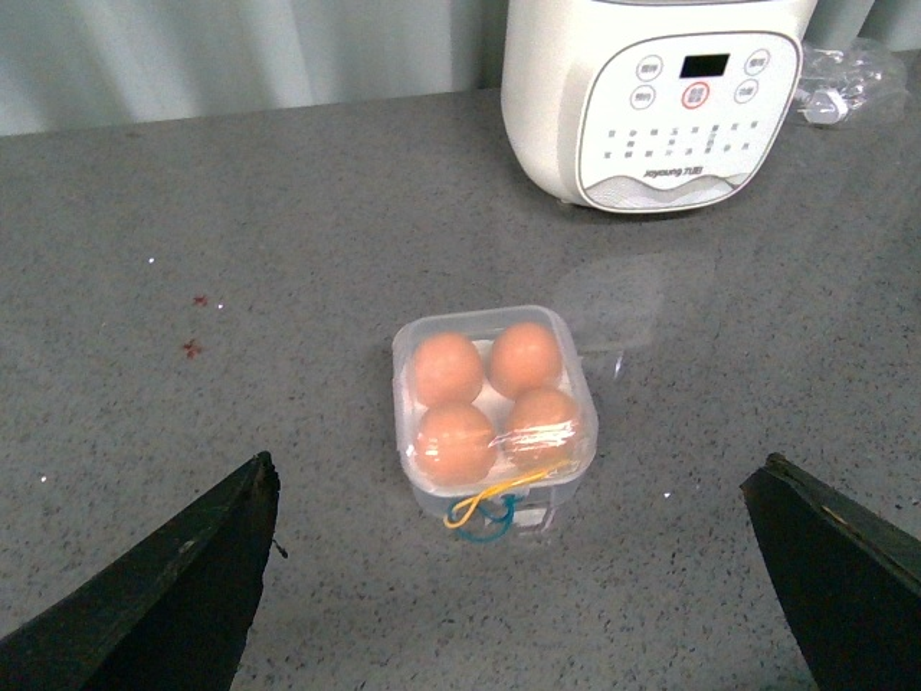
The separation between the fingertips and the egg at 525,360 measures 0.21 meters.
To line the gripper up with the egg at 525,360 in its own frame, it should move 0.03 meters to the right and 0.09 meters down.
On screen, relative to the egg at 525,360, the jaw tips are lower.
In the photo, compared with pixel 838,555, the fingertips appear higher.
